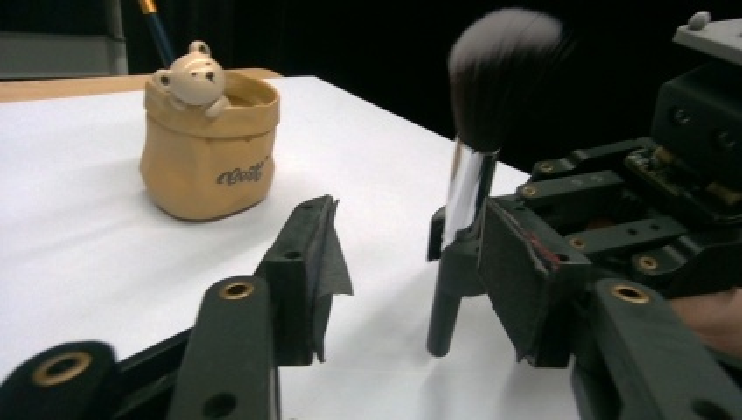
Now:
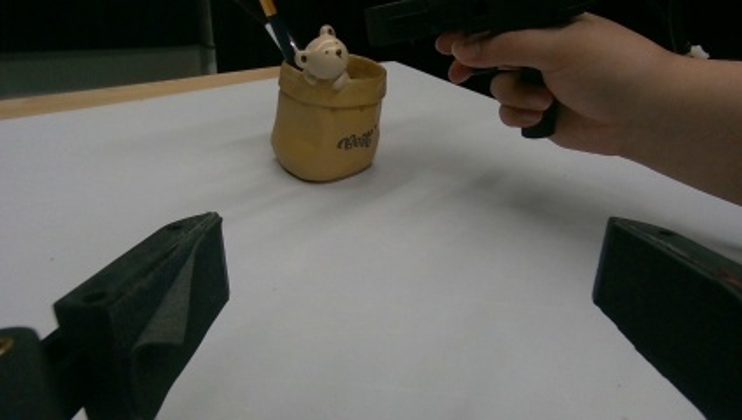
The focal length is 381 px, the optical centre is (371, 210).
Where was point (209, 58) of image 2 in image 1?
[118, 53]
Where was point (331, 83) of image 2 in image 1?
[204, 109]
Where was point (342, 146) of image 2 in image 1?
[223, 180]
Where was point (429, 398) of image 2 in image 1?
out of view
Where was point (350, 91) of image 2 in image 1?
[230, 120]
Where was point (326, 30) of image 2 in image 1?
[197, 47]
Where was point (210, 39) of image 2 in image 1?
[119, 31]
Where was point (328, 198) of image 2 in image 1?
[205, 241]
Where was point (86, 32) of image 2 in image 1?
out of view
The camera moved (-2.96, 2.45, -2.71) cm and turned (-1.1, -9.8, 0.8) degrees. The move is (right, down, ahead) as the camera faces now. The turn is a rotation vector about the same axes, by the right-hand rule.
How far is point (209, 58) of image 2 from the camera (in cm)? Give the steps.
In image 1: (118, 53)
Lens distortion: small
Corrected for the turn = (118, 53) rotated by (1.1, 9.8, -0.8) degrees = (200, 62)
Parallax in x = 200 − 209 = -9 px, too small to triangulate
Depth by eye ≈ 159.6 cm
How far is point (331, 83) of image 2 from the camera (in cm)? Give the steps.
In image 1: (204, 109)
Lens distortion: small
Corrected for the turn = (204, 109) rotated by (1.1, 9.8, -0.8) degrees = (275, 109)
Parallax in x = 275 − 331 = -56 px
Pixels from centre = 275 − 371 = -96 px
Depth = (focal length × move right − pixels from centre × move ahead) ÷ parallax = (381 × (-2.96) − (-96) × (-2.71)) ÷ (-56) = (-1127.76 − 260.16) ÷ (-56) = -1387.92 ÷ (-56) = 24.8 cm
